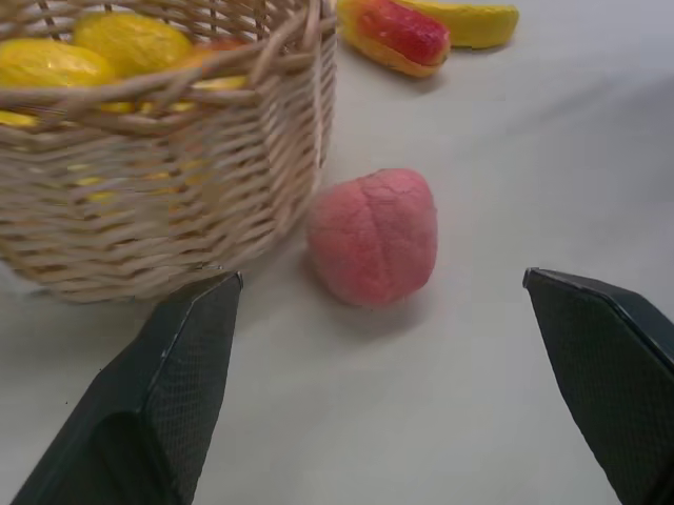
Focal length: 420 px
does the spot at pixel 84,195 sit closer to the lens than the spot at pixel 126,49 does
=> Yes.
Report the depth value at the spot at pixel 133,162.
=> 14.4 centimeters.
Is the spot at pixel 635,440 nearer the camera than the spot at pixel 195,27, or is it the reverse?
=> The spot at pixel 635,440.
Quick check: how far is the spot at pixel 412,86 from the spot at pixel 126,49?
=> 21.6 centimeters.
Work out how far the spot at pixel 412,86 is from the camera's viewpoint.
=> 34.7 centimeters.
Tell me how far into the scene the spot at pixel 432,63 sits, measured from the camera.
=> 32.7 centimeters.
